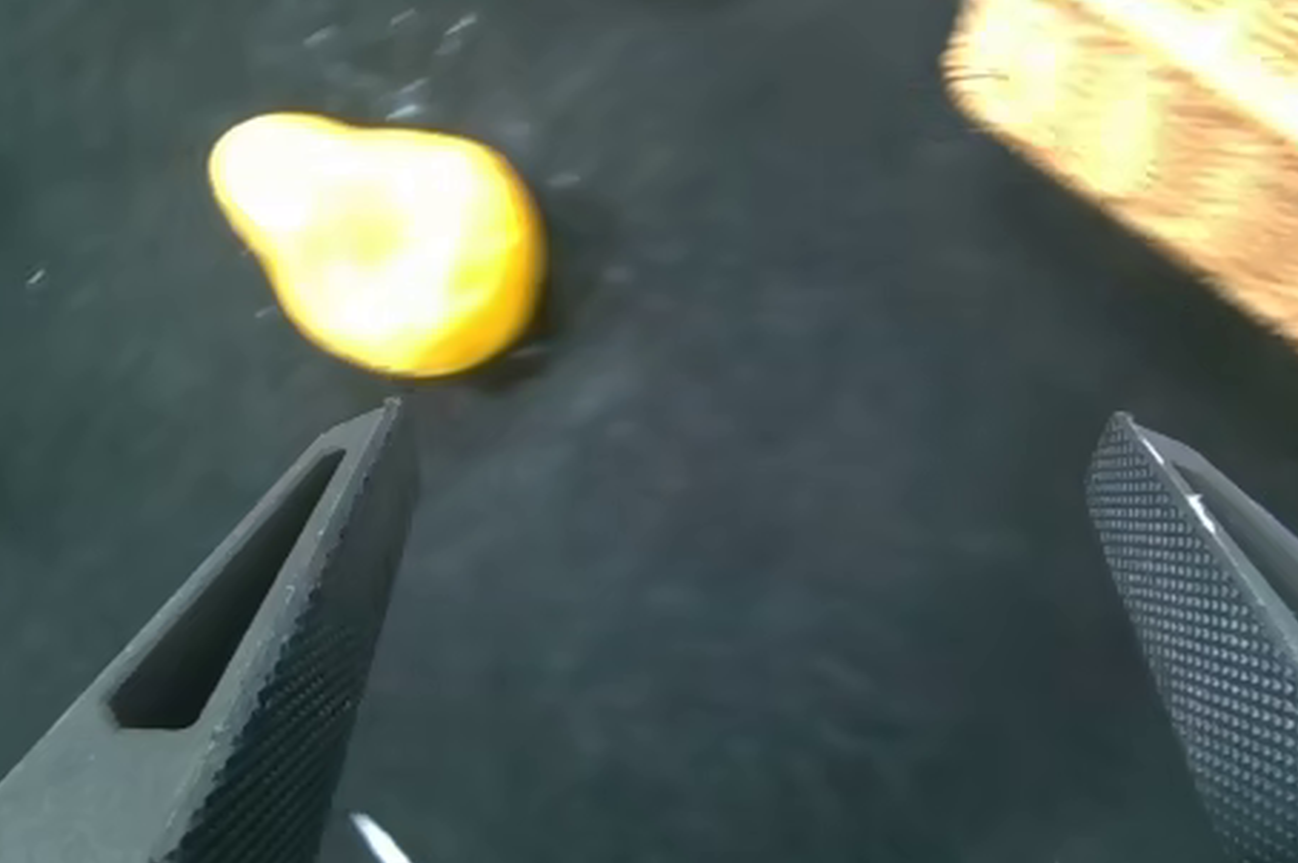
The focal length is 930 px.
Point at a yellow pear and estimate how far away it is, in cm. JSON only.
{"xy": [381, 215], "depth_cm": 24.5}
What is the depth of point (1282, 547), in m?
0.097
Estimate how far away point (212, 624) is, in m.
0.090
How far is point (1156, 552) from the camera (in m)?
0.110
